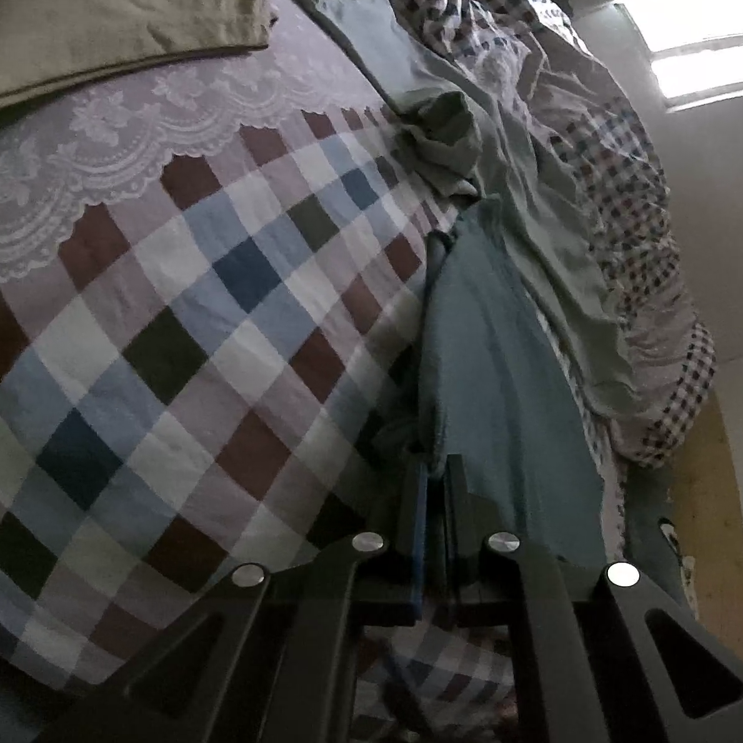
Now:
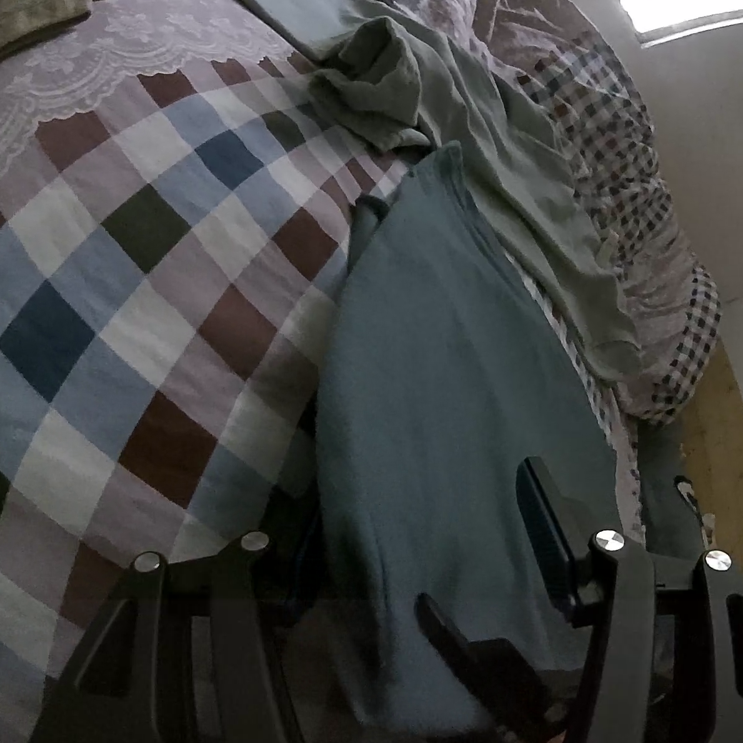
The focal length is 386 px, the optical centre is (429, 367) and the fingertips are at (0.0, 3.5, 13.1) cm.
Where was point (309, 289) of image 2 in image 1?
[403, 288]
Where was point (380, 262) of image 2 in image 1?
[449, 281]
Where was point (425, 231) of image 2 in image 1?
[474, 263]
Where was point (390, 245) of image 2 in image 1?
[454, 270]
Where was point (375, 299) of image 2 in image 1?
[446, 308]
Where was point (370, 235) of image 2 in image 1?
[442, 260]
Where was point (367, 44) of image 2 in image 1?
[441, 109]
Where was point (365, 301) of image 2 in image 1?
[441, 309]
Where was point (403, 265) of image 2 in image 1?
[462, 287]
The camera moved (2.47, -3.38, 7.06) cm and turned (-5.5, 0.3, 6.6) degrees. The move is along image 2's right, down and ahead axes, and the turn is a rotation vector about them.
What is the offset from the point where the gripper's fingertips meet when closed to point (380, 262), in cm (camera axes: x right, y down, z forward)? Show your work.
In image 1: (449, 281)
Lens distortion: small
Corrected for the turn = (449, 281) rotated by (5.5, -0.3, -6.6) degrees = (435, 240)
Parallax in x = 435 - 380 = 55 px
Pixels from centre = 435 - 429 = 6 px
Depth = (focal length * move right - pixels from centre * move ahead) / parallax = (386 * 2.47 - 6 * 7.06) / 55 = (953.42 - 42.36) / 55 = 911.06 / 55 = 16.6 cm
Right of the camera = (x - centre x) * depth / focal length = (380 - 429) * 16.6 / 386 = -2.1 cm
Down from the camera = (y - centre y) * depth / focal length = (262 - 367) * 16.6 / 386 = -4.5 cm
From the fingertips = (right, down, depth) - fingertips = (-2.1, -4.5, 16.6) - (0.0, 3.5, 13.1) = (-2.1, -8.0, 3.5) cm
Between the fingers? no
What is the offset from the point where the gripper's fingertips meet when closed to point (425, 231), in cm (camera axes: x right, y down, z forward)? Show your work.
In image 1: (474, 263)
Lens distortion: small
Corrected for the turn = (474, 263) rotated by (5.5, -0.3, -6.6) degrees = (459, 218)
Parallax in x = 459 - 425 = 34 px
Pixels from centre = 459 - 429 = 30 px
Depth = (focal length * move right - pixels from centre * move ahead) / parallax = (386 * 2.47 - 30 * 7.06) / 34 = (953.42 - 211.8) / 34 = 741.62 / 34 = 21.8 cm
Right of the camera: about -0.3 cm
Down from the camera: about -8.0 cm
From the fingertips = (right, down, depth) - fingertips = (-0.3, -8.0, 21.8) - (0.0, 3.5, 13.1) = (-0.3, -11.5, 8.7) cm
Between the fingers? no
